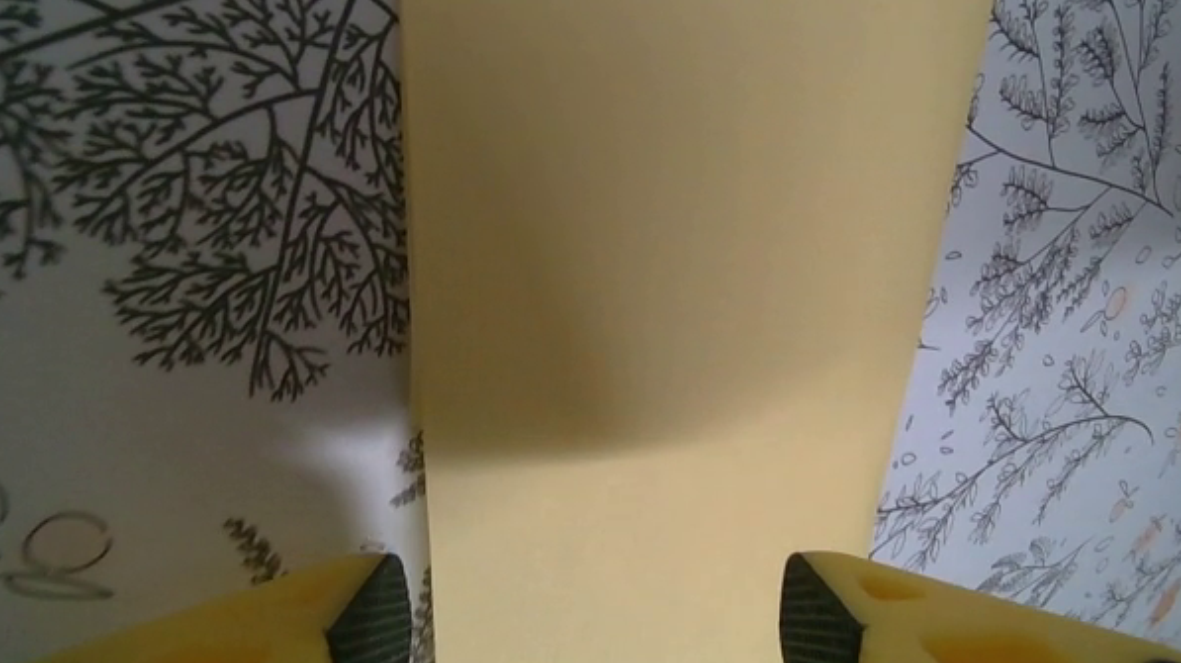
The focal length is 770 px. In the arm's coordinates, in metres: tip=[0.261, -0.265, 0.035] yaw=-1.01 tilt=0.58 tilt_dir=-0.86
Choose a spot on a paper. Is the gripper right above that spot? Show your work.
Paper: at (673, 226)
Going straight down, the gripper lands at: (516, 505)
Gap right in the image ≈ 0.026 m
Gap up in the image ≈ 0.038 m
Image right, in the arm's axes = (cos(yaw), sin(yaw)) = (cos(-1.01), sin(-1.01)) = (0.532, -0.847)
Image up, in the arm's axes = (-sin(yaw), cos(yaw)) = (0.847, 0.532)
Move = gap right · image right + gap up · image up = 0.026 · (0.532, -0.847) + 0.038 · (0.847, 0.532) = (0.046, -0.002) m
Goal = tip + move = (0.261, -0.265) + (0.046, -0.002) = (0.307, -0.267) m
Length of the move = √(0.046² + (-0.002)²) = 0.046 m
Lined up (within 0.02 m)? 0.046 ≥ 0.02, so no
